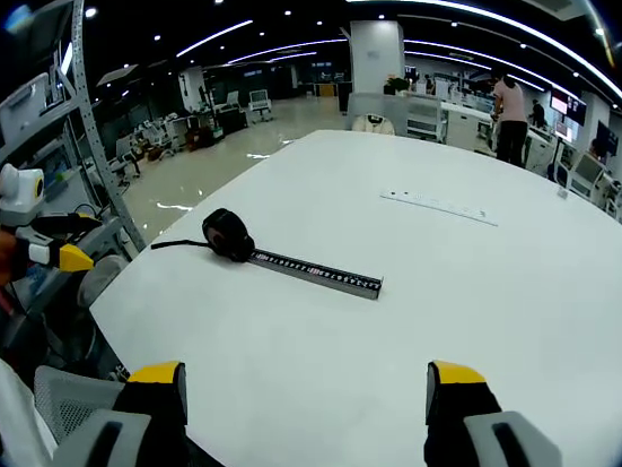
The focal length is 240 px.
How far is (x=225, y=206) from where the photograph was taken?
0.571 meters

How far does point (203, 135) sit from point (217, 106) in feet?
3.555

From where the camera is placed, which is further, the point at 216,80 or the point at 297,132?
the point at 216,80

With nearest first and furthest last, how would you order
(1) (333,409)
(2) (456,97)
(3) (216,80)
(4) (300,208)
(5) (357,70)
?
1. (1) (333,409)
2. (4) (300,208)
3. (2) (456,97)
4. (5) (357,70)
5. (3) (216,80)

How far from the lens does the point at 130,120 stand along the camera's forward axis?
410.8 centimetres

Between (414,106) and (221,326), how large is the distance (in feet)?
9.567

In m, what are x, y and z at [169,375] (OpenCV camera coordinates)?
(-0.062, 0.061, 0.078)

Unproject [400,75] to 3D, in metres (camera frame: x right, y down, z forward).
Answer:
(2.007, -3.652, 4.322)

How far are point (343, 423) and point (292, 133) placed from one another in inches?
174.63

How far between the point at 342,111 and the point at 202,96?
3313 millimetres

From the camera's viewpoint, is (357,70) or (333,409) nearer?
(333,409)

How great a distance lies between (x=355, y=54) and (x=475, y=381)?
6.181 metres

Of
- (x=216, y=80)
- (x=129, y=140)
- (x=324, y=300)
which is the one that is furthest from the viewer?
(x=216, y=80)

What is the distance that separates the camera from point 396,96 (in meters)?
1.403

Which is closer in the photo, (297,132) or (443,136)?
(443,136)

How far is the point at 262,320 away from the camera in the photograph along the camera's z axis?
1.004ft

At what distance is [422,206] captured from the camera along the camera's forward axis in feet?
1.631

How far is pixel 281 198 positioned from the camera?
22.49 inches

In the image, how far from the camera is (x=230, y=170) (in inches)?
118.14

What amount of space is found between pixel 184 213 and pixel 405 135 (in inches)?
85.53

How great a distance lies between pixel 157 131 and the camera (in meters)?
4.101

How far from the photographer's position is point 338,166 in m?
0.701

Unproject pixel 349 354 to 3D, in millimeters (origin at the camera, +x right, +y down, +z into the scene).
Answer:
(46, 143, 257)
